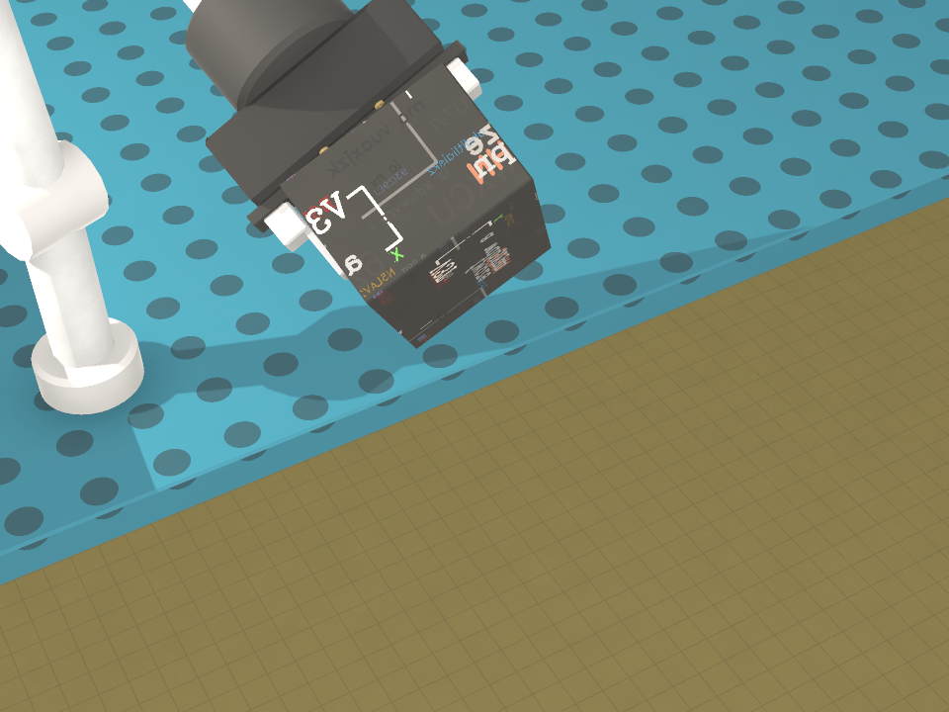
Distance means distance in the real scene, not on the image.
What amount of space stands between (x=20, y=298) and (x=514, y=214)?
2.106 feet

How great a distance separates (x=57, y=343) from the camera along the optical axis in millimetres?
1069

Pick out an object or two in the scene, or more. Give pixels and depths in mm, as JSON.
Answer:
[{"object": "box", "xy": [423, 207], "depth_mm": 643}]

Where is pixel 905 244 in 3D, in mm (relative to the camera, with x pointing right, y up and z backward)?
(681, 176, -2406)

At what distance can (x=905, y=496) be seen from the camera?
2.02 meters

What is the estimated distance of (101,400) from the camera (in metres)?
1.09

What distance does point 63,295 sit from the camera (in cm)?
103.7

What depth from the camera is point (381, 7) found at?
0.72 meters

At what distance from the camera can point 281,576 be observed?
195.3 centimetres

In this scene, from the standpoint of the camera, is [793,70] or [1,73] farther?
[793,70]

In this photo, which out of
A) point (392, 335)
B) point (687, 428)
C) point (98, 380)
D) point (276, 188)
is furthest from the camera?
point (687, 428)

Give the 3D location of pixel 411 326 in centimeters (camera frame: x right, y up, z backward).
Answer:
(-3.0, 1.4, -73.7)

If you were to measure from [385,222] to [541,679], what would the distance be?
126.7 centimetres

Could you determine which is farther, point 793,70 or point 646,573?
point 646,573

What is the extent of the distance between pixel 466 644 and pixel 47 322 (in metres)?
0.94

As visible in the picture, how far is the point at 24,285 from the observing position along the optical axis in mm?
1206

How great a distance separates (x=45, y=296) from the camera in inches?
40.90

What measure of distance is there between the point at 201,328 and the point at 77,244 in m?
0.16
